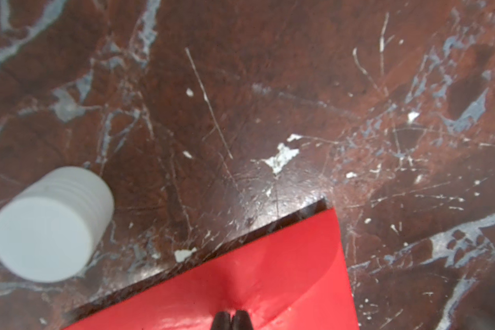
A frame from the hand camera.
1. If a vertical line swept across the image from left to right, which would it hit last: the envelope at 281,278 or the white cap at 48,228?
the envelope
2. When the white cap at 48,228 is dragged toward the photo's centre, which side of it leads, right or left?
right
3. In a nearest-first ordering of the envelope at 281,278 and the white cap at 48,228 by distance from the camera, would placing the white cap at 48,228 first be wrong or correct?
correct
